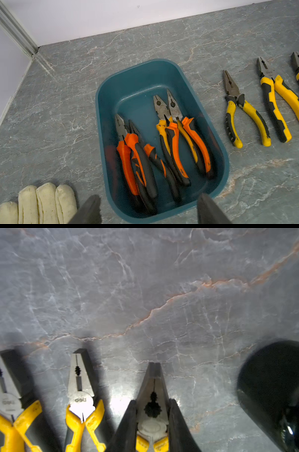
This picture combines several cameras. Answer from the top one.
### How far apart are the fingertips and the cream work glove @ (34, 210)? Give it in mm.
278 millimeters

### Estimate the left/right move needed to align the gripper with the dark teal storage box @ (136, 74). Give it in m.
0.017 meters left

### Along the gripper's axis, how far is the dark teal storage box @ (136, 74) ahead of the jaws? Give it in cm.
27.1 centimeters

